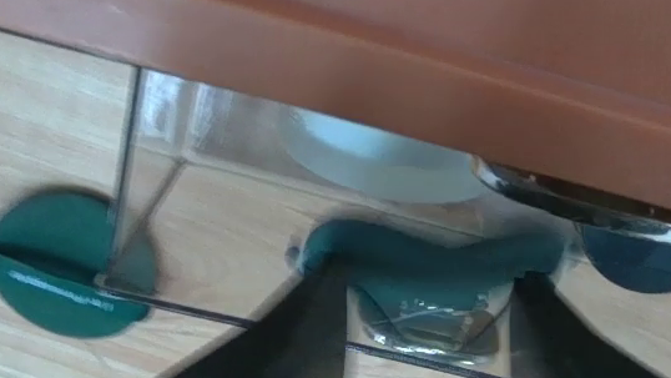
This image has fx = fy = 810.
(1) Say the depth of pixel (245, 250). Answer in a sentence.
Solution: By my estimate, pixel (245, 250) is 257mm from the camera.
(2) Could you estimate how far pixel (271, 312) is from the camera? Answer in a sentence.
Solution: Pixel (271, 312) sits 120mm from the camera.
(3) which one is more distant pixel (89, 165) or pixel (553, 368)
Answer in a sentence.
Solution: Depth comparison of pixel (89, 165) and pixel (553, 368): the farther is pixel (89, 165).
